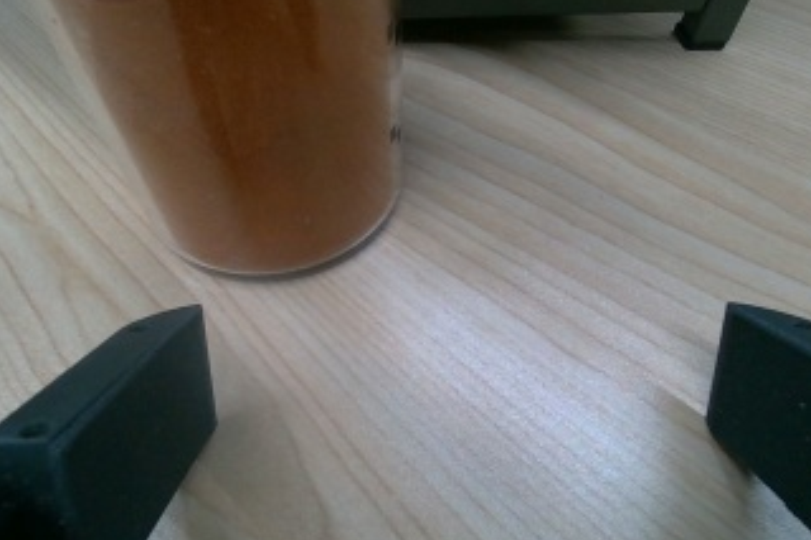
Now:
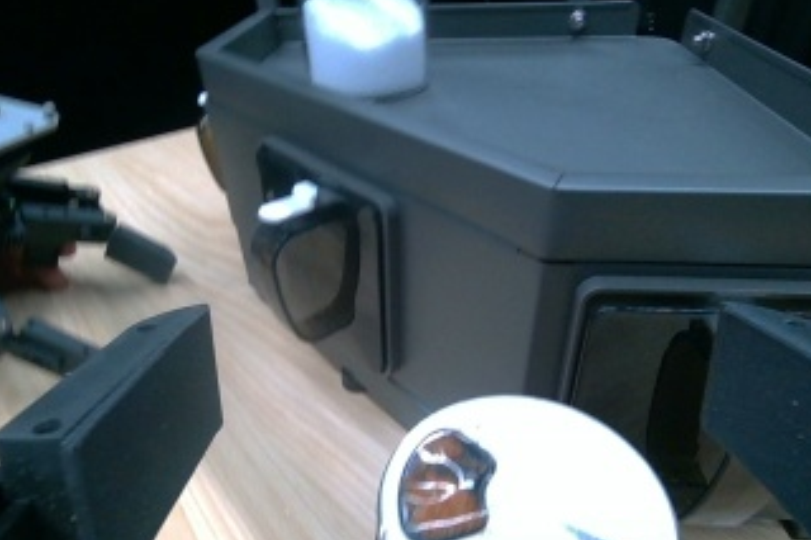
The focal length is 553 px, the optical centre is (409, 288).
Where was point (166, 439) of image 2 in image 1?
on the gripper
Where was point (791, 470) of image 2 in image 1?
on the gripper
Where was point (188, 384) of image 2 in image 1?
on the gripper
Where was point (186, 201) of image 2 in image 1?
out of view
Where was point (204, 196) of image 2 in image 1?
out of view
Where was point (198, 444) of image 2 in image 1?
on the gripper
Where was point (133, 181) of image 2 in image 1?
out of view
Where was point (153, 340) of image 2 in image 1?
on the gripper
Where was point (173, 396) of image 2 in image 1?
on the gripper
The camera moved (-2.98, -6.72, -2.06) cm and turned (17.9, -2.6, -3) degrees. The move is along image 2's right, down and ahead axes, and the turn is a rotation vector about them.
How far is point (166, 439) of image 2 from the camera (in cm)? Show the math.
In image 1: it moves with the camera, so can't triangulate
Depth by eye: about 6.9 cm
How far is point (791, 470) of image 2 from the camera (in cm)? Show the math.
In image 1: it moves with the camera, so can't triangulate
Depth by eye: about 7.2 cm
